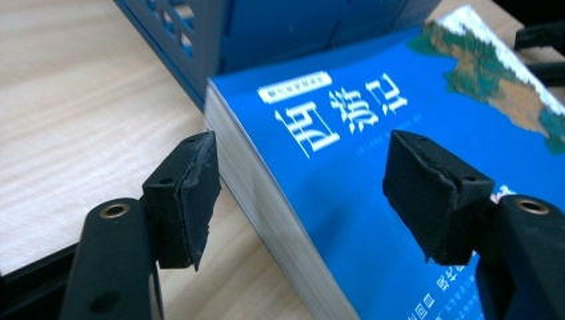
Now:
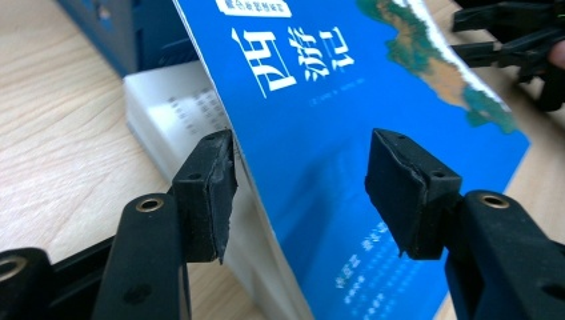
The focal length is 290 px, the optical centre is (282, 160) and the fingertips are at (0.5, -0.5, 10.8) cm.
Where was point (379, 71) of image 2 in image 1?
[438, 103]
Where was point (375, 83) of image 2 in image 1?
[434, 116]
